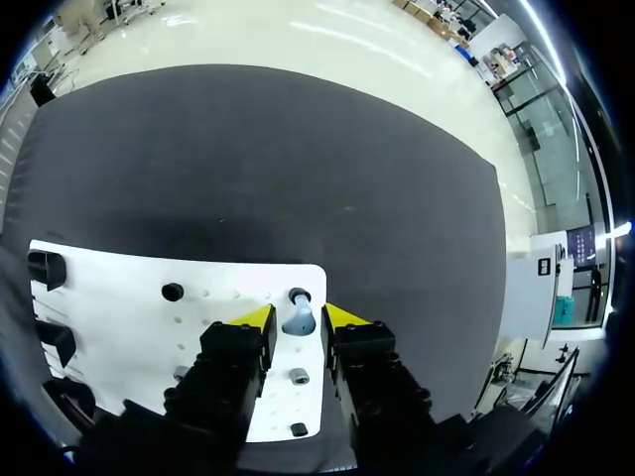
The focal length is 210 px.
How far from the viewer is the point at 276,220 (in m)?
0.141

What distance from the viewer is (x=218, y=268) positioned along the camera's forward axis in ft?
0.401

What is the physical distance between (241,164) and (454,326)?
0.906 ft

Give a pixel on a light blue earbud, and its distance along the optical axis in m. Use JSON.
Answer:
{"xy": [297, 320], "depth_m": 0.097}

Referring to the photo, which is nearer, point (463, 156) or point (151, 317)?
point (151, 317)

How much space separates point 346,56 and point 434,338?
0.355m

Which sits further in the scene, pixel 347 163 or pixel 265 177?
pixel 347 163

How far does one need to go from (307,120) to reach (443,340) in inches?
10.41

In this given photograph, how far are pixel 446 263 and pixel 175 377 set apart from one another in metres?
0.261

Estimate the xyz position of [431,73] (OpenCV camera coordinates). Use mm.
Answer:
(243, -306, 264)

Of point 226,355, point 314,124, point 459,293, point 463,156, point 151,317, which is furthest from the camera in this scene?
point 463,156

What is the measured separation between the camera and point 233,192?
136mm

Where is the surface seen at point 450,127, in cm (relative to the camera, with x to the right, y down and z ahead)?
(23.3, -16.7, 24.6)

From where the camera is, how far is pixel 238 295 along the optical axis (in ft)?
0.404

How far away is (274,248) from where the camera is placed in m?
0.138

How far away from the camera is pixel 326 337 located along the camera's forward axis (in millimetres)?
93

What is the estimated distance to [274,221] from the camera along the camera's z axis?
0.141 meters

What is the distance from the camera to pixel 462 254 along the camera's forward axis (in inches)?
7.79
